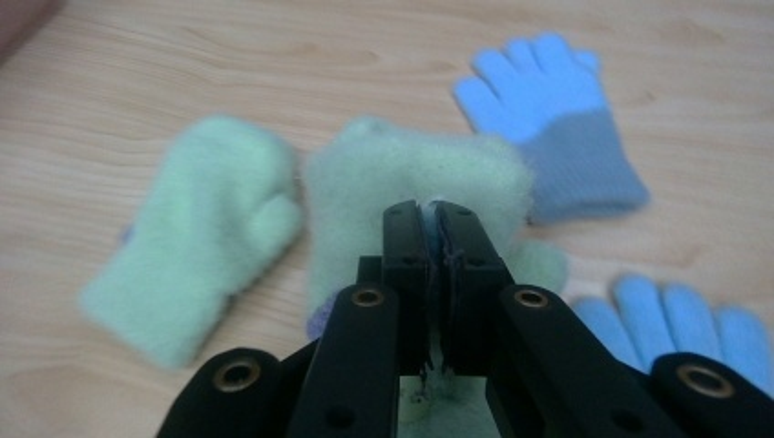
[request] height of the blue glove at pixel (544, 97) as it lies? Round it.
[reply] about 2 cm
